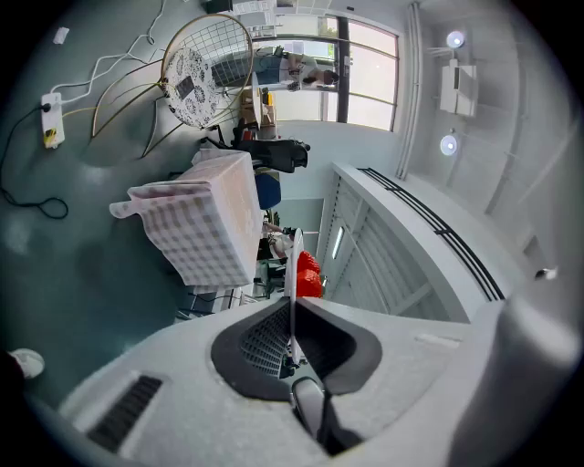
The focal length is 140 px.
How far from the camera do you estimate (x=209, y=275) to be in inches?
26.25

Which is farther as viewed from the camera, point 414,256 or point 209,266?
point 414,256

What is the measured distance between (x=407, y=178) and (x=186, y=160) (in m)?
5.540

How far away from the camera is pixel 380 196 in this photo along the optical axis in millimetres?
2056

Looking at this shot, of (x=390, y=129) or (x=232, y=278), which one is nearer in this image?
(x=232, y=278)

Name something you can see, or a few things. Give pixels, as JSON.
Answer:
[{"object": "strawberries", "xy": [308, 273]}]

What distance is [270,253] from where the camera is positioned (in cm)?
250.7

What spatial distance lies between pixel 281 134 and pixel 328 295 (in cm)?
588.3

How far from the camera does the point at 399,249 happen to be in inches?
71.12

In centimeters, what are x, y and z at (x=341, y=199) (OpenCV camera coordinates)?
(153.7, -100.7, 410.1)

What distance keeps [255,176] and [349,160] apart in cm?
357.5

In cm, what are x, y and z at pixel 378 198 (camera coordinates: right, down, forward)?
(139.7, -54.0, 200.1)

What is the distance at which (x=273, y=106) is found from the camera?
2584 millimetres

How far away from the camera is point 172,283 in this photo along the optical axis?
788 mm

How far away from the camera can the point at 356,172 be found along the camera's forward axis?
3.068 meters

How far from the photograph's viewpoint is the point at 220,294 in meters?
0.913

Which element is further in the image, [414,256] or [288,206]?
[288,206]

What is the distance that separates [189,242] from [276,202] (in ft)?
4.058
